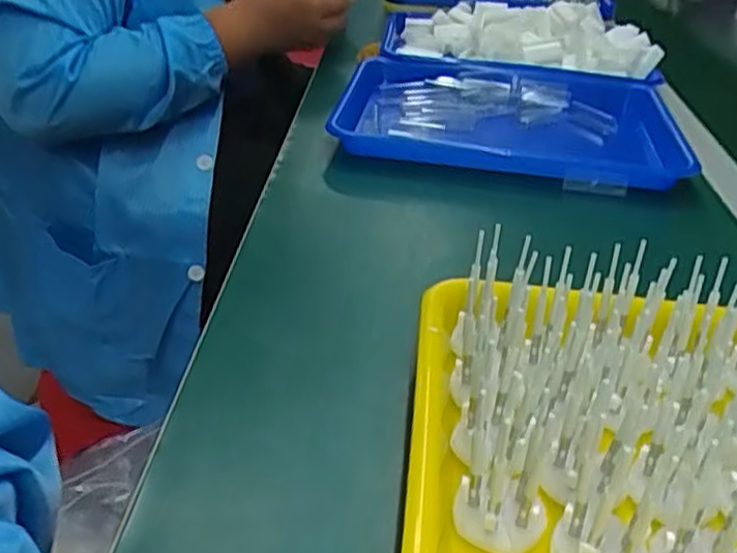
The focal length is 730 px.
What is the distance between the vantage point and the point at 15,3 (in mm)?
772

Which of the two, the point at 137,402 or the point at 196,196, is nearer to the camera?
the point at 196,196

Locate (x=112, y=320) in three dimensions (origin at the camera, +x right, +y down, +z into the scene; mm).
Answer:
(-347, 59, 989)

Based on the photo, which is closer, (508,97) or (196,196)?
(508,97)

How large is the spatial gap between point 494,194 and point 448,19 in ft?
1.525

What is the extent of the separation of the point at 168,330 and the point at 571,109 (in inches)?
23.11

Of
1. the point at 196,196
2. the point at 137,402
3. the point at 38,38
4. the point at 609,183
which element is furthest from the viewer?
the point at 137,402

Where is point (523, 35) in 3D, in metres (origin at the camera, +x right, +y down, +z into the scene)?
(0.193, -0.300, 0.911)

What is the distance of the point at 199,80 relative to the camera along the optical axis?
33.99 inches

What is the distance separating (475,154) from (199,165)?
406mm

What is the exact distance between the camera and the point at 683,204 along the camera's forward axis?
0.653m

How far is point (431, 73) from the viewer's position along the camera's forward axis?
2.728 feet

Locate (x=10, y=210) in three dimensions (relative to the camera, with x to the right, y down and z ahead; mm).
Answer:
(-490, -90, 999)

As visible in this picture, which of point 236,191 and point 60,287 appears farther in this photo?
point 236,191

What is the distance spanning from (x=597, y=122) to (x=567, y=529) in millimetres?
562

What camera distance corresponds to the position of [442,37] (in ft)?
3.267

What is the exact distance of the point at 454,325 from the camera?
16.78 inches

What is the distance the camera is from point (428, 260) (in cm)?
54.4

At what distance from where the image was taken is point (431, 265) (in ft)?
1.780

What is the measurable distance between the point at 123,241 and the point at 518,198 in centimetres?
52.7

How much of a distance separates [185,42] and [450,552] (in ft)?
2.278

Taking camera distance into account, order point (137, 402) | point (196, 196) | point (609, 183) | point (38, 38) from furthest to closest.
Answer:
point (137, 402) → point (196, 196) → point (38, 38) → point (609, 183)

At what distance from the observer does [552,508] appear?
13.02 inches
